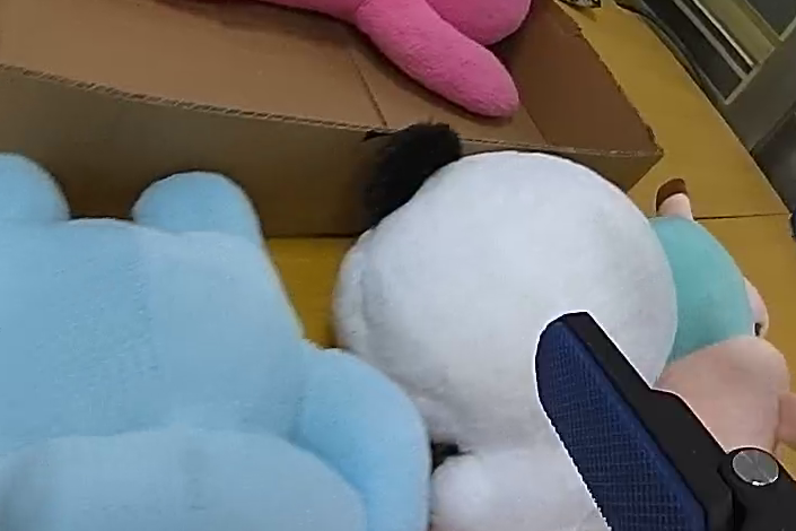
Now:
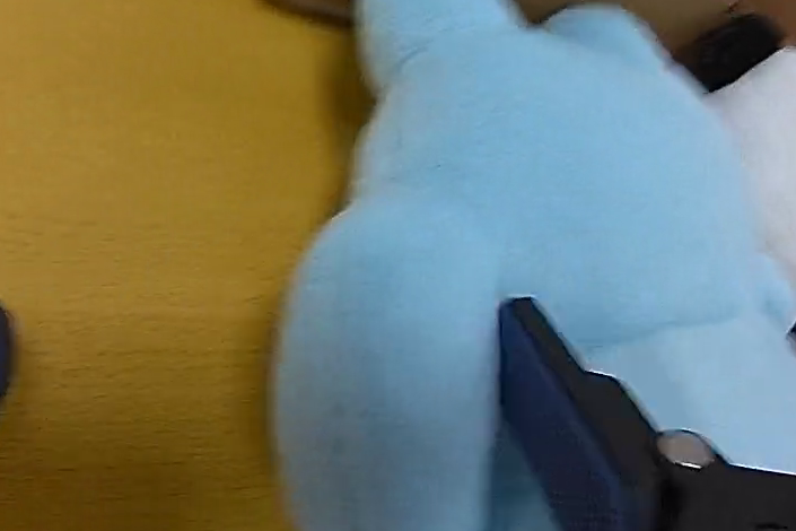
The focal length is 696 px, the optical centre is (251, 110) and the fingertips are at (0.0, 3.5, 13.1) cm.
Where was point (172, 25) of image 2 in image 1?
out of view
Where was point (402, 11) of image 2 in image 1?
out of view
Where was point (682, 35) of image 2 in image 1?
[339, 168]
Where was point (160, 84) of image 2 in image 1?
out of view
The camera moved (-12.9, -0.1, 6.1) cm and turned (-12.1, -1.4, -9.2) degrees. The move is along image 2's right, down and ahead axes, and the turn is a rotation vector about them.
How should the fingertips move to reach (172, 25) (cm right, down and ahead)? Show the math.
In image 1: out of view, so can't triangulate
Depth by eye: about 18.2 cm
Right of the camera = (x - centre x) * depth / focal length = (172 - 251) * 18.2 / 696 = -2.1 cm
Down from the camera = (y - centre y) * depth / focal length = (25 - 110) * 18.2 / 696 = -2.2 cm
From the fingertips = (right, down, depth) - fingertips = (-2.1, -2.2, 18.2) - (0.0, 3.5, 13.1) = (-2.1, -5.7, 5.1) cm
Is that point where the fingertips would close? no
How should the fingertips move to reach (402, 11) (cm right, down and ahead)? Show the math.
In image 1: out of view, so can't triangulate
Depth by eye: about 15.9 cm
Right of the camera = (x - centre x) * depth / focal length = (402 - 251) * 15.9 / 696 = 3.4 cm
Down from the camera = (y - centre y) * depth / focal length = (11 - 110) * 15.9 / 696 = -2.3 cm
From the fingertips = (right, down, depth) - fingertips = (3.4, -2.3, 15.9) - (0.0, 3.5, 13.1) = (3.4, -5.8, 2.8) cm
Is that point where the fingertips would close? no
